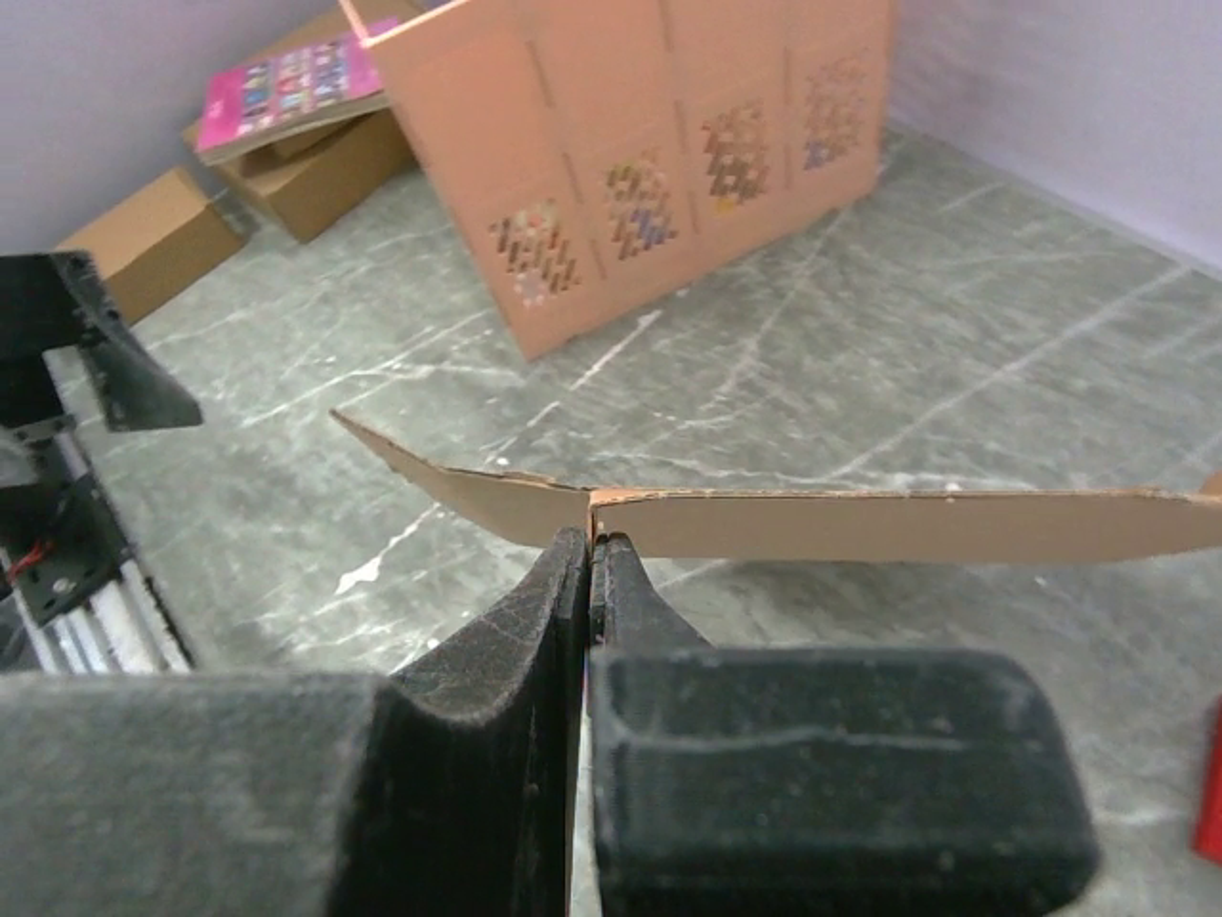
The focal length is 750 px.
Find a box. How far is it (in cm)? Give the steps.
Location: (163, 237)
Opposite edges: (123, 204), (183, 290)
Span in the image = sqrt((183 - 123)^2 + (290 - 204)^2) = 105 px
Actual span ≈ 10.5 cm
Depth = focal length * actual span / span in the image = 750 * 10.5 / 105 = 75.0 cm
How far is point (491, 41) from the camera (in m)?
0.399
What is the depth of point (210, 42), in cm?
75.5
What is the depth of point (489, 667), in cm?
8.3
